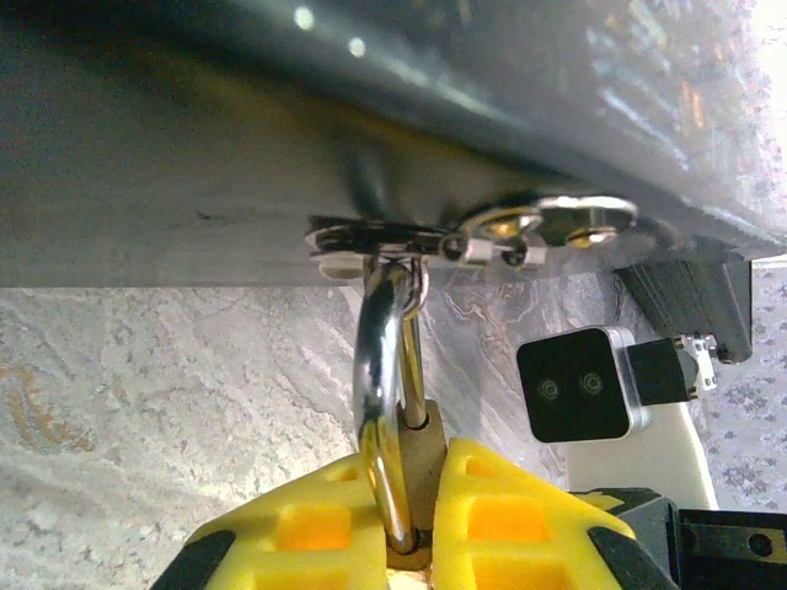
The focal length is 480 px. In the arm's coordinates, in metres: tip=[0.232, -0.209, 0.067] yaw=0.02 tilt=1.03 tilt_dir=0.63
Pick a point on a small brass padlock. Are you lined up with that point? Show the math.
Small brass padlock: pixel (427, 456)
Where the gripper would land if lowered straight down: (234, 435)
Error right in the picture ≈ -0.005 m (measured parallel to the ground, though from here the point appears right of the landing spot)
Error up in the picture ≈ 0.006 m (measured parallel to the ground, though from here the point appears below the landing spot)
Picture right, in the arm's axes = (cos(yaw), sin(yaw)) = (cos(0.02), sin(0.02)) = (1.000, 0.020)
Picture up, in the arm's axes = (-sin(yaw), cos(yaw)) = (-0.020, 1.000)
Move = error right * picture right + error up * picture up = -0.005 * (1.000, 0.020) + 0.006 * (-0.020, 1.000) = (-0.005, 0.006) m
New position = tip + move = (0.232, -0.209) + (-0.005, 0.006) = (0.227, -0.203) m
Length of the move = sqrt((-0.005)^2 + 0.006^2) = 0.008 m
Lined up (within 0.02 m)? 0.008 < 0.02, so yes
